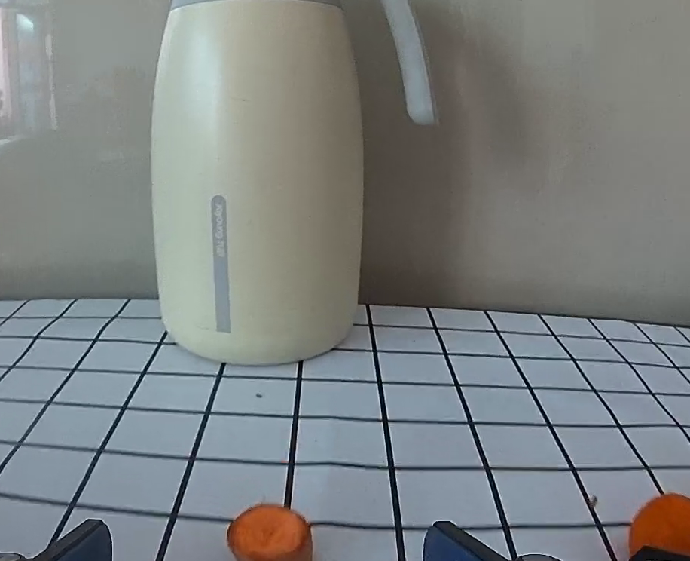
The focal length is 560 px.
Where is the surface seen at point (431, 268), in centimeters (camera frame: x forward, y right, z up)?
(46.4, 7.1, 1.1)

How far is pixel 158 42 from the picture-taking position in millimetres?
403

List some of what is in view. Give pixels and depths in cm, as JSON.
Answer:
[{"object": "gridded counter", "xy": [496, 415], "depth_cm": 29.9}, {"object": "cut orange chunk", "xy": [270, 544], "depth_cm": 17.4}]

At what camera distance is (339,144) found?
1.054 ft

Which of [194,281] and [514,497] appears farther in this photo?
[194,281]

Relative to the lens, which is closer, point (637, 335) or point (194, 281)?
point (194, 281)

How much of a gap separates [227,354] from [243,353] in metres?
0.010

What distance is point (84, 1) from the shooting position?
0.387 meters

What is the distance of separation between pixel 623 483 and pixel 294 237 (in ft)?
0.718

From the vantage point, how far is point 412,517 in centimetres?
22.0

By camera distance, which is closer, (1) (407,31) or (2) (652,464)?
(2) (652,464)

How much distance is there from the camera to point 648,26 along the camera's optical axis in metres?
0.401

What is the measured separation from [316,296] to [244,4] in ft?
0.572

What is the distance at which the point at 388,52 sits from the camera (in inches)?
16.16

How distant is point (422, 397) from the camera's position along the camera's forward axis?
0.313m

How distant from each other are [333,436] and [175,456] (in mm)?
79

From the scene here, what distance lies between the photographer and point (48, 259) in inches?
17.76

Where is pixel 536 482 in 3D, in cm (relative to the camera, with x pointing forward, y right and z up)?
(24.6, 9.4, -9.2)
